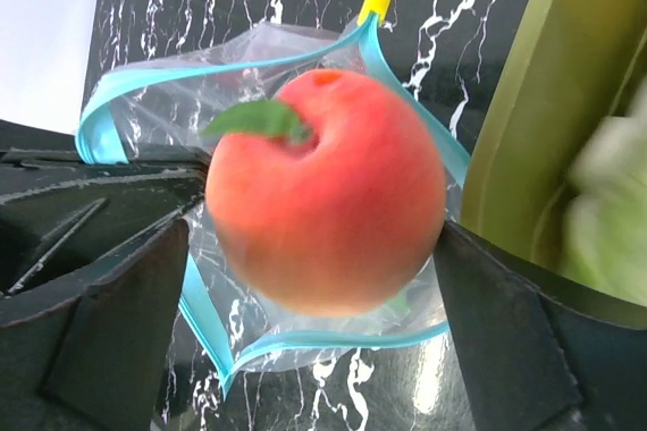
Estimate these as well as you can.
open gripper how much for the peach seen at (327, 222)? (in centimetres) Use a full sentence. The breadth of the peach seen at (327, 222) is about 6 cm.
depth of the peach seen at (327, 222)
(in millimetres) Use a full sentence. The distance from the camera to the peach seen at (327, 222) is 106 mm.
